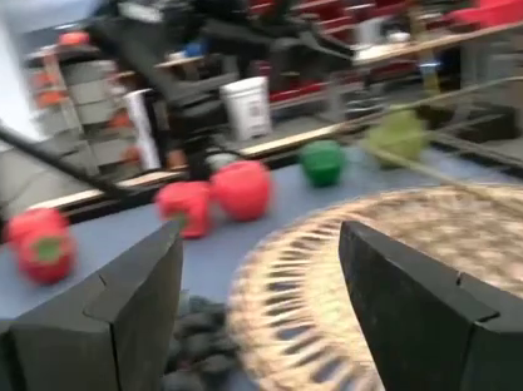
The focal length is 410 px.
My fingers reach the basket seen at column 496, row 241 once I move 238 mm right, 136 mm down and 224 mm forward.
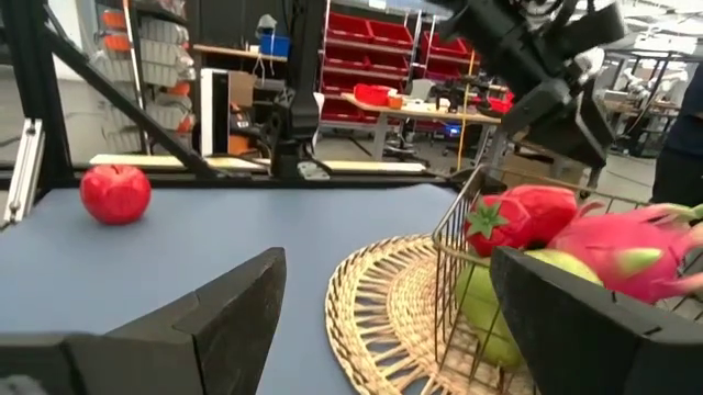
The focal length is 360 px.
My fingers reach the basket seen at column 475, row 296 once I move 98 mm right, 138 mm down and 171 mm forward.
